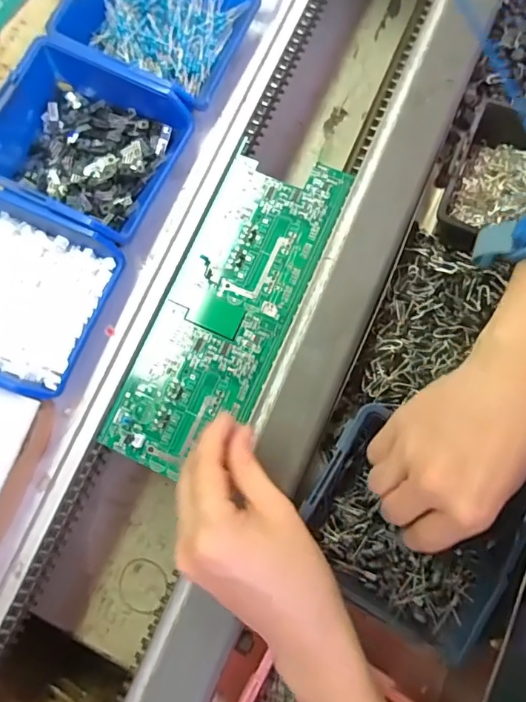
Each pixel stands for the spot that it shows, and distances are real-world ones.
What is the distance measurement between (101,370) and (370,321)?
8.08 inches

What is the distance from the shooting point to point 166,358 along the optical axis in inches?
14.59

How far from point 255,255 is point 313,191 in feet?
0.227

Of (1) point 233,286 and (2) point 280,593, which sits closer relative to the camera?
(2) point 280,593

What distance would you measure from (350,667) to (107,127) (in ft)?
1.259

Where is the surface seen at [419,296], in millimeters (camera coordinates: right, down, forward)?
(123, -45, 393)

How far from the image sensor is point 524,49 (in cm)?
41.6

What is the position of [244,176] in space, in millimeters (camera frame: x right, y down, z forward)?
(-15, -142, 385)

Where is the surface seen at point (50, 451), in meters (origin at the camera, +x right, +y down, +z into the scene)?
(-0.153, 0.071, 0.354)

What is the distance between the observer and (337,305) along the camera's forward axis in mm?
363

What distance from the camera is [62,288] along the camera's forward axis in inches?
13.58

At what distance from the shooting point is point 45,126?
0.368 m

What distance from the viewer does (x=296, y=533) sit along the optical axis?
0.892ft

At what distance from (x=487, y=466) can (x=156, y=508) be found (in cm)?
29.3

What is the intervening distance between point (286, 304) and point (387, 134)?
15.5 cm

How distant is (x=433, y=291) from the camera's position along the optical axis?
391mm

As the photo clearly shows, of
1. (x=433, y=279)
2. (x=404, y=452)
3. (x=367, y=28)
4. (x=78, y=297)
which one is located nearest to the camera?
(x=404, y=452)

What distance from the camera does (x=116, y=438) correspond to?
1.196 ft

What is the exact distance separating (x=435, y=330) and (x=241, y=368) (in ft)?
0.516

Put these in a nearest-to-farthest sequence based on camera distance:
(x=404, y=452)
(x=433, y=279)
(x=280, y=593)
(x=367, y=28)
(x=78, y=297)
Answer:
(x=280, y=593) < (x=404, y=452) < (x=78, y=297) < (x=433, y=279) < (x=367, y=28)

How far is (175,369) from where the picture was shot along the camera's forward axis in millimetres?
369

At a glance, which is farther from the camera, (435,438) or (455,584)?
(455,584)
